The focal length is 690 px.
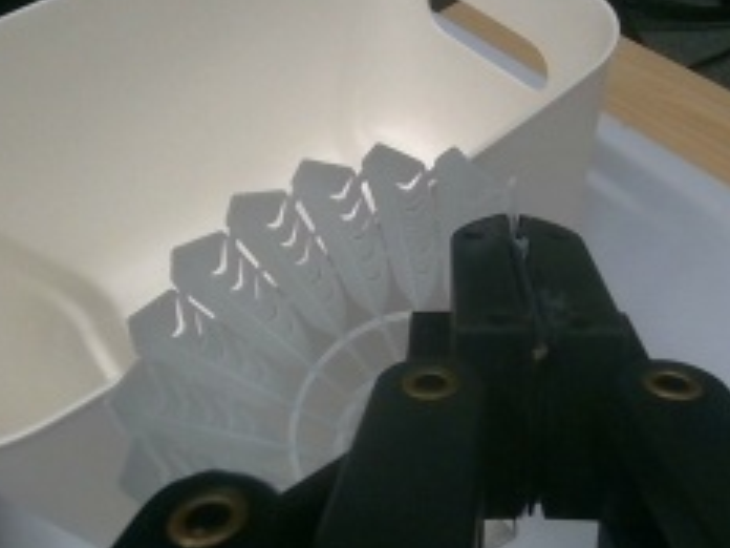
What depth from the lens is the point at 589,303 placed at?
84mm

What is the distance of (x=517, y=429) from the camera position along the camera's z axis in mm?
80

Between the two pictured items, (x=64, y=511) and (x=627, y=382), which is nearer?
(x=627, y=382)

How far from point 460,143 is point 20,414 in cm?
24.0

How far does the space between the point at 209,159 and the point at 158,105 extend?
0.146 ft

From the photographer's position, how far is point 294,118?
396mm

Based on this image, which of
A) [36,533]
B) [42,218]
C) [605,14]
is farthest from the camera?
[42,218]

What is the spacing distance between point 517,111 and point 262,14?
0.448ft

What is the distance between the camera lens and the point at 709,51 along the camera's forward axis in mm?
1385

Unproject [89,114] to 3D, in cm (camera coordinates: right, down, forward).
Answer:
(-12.5, -7.3, 32.5)

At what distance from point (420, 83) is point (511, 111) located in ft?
0.215

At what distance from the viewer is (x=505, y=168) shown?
0.220 m

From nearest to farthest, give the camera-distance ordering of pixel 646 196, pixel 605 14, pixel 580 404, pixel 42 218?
pixel 580 404 → pixel 605 14 → pixel 42 218 → pixel 646 196

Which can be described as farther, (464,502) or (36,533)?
(36,533)

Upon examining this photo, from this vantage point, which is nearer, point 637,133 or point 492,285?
point 492,285

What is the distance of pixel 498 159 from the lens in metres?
0.213

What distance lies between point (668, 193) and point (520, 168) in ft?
0.615

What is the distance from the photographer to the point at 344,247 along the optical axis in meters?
0.173

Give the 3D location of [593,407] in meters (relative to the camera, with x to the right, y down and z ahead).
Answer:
(0.026, 0.015, 0.076)

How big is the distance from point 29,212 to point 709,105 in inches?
16.17

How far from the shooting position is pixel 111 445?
0.192 meters

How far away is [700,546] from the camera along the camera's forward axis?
52 millimetres

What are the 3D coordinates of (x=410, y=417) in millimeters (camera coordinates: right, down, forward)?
(5, 14, 68)
